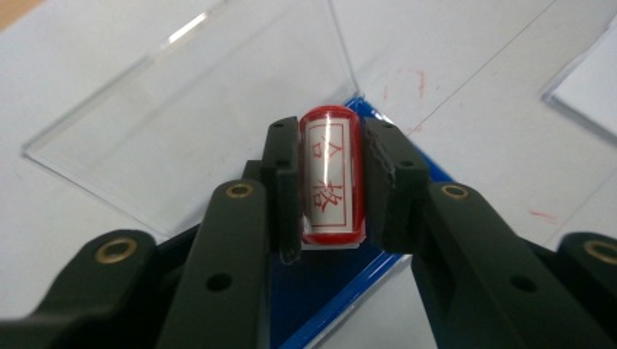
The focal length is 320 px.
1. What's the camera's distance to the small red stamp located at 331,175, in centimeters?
10.4
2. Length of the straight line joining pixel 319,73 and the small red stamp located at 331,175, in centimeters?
13.1
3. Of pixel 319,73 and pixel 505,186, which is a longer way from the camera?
pixel 319,73
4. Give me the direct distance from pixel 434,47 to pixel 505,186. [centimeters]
10.2
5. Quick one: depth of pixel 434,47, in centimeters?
21.0
